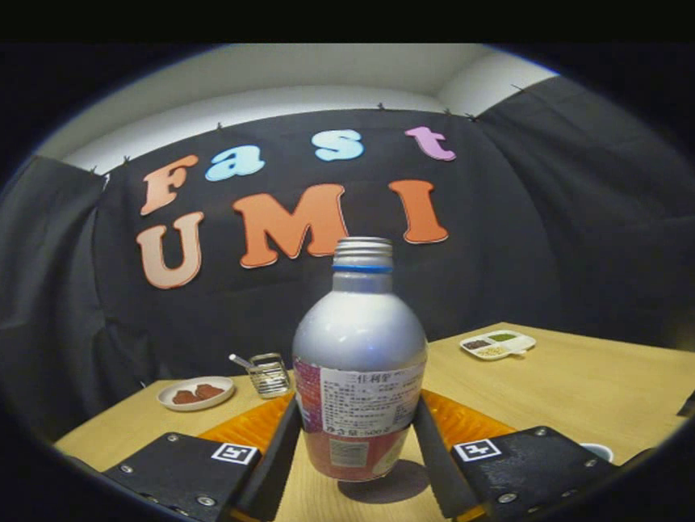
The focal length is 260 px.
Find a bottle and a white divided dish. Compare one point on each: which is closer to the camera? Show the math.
Bottle: at (358, 364), depth ≈ 10.3 cm
White divided dish: at (498, 344), depth ≈ 59.9 cm
Compare the depths: 10.3 < 59.9
Closer to the camera: bottle
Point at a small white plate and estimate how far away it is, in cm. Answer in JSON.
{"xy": [196, 393], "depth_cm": 60.2}
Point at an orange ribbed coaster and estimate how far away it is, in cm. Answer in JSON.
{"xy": [470, 420], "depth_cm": 9.9}
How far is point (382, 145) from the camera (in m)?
0.883
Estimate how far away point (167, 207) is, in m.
0.810
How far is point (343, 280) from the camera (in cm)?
11.7
